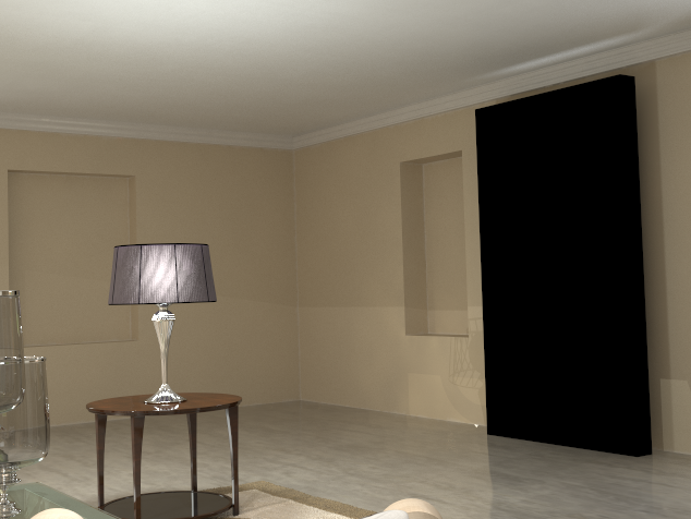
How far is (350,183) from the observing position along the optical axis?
26.2 ft

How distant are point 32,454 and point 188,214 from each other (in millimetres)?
5662

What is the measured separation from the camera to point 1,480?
98.2 inches

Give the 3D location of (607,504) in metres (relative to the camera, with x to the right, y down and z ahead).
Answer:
(1.15, 1.07, 4.29)

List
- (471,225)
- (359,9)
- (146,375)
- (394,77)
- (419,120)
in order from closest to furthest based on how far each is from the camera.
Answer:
1. (359,9)
2. (394,77)
3. (471,225)
4. (419,120)
5. (146,375)

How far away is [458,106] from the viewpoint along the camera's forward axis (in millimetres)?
6876

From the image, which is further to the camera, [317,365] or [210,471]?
[317,365]

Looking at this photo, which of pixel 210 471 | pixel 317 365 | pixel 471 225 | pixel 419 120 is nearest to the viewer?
pixel 210 471

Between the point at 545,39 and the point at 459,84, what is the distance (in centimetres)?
120

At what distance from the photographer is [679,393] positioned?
5.50m

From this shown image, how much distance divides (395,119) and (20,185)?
2936 mm

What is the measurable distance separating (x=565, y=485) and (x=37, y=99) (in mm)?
4400

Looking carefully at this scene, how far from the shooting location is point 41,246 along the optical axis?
7439mm

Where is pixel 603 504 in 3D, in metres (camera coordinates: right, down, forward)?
(1.13, 1.07, 4.29)

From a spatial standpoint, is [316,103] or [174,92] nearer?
[174,92]

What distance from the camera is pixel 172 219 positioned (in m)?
7.95

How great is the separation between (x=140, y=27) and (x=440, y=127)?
2758 millimetres

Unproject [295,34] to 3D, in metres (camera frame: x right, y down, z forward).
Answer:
(-0.27, -1.22, 5.22)

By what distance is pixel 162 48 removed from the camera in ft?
17.8

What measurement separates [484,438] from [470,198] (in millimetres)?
1702

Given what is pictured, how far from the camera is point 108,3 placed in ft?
15.0

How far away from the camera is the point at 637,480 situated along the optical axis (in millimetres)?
4786

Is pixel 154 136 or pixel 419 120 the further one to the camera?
pixel 154 136
